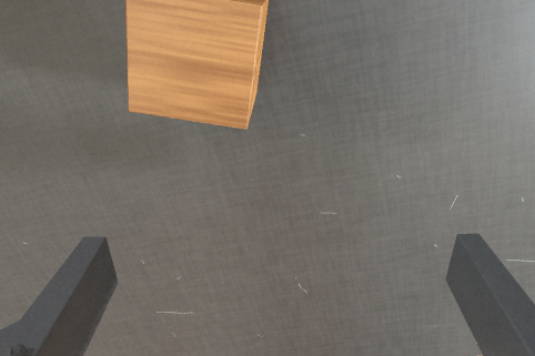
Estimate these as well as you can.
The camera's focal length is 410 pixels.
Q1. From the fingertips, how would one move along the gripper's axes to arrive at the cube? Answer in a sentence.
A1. I'd say 1.0 inches left, 2.1 inches up and 1.1 inches forward.

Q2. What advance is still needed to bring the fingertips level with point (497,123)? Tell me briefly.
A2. Around 2.4 inches to go.

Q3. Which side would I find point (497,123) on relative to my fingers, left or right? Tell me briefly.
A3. From what I can see, right.

